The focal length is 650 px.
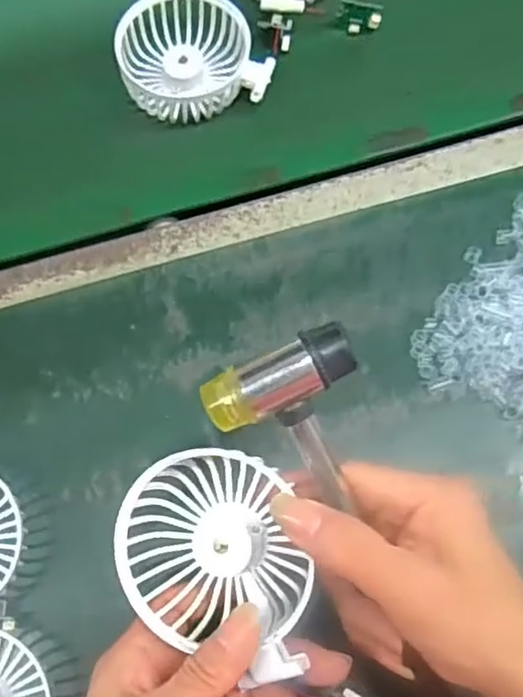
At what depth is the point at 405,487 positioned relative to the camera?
0.26m

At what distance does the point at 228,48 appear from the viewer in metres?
0.49

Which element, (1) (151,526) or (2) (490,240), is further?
(2) (490,240)

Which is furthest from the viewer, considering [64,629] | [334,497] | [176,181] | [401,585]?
[176,181]

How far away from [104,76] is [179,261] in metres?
0.15

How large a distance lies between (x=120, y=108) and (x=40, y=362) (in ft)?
0.64

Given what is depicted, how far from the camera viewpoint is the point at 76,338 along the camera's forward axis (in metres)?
0.40

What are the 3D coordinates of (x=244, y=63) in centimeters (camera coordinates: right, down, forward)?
(-1.4, -18.6, 46.8)

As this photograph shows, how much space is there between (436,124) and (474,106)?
32 millimetres

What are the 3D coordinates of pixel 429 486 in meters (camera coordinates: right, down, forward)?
(0.066, 0.055, 0.257)

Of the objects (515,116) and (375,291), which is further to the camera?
(515,116)

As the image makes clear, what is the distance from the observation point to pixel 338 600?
0.894ft

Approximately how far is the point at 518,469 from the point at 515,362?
0.06m

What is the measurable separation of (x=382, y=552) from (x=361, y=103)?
35.3 cm

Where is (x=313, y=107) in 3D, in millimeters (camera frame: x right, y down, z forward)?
(33, -161, 482)

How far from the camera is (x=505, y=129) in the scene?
0.49 metres

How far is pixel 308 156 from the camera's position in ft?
1.54

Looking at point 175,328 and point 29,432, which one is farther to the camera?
point 175,328

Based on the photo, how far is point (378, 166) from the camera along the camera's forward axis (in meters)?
0.47

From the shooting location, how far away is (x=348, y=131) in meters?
0.48

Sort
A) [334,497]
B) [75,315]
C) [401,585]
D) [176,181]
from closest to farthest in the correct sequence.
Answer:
[401,585]
[334,497]
[75,315]
[176,181]

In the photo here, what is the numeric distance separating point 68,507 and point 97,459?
34 millimetres

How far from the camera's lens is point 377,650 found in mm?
272
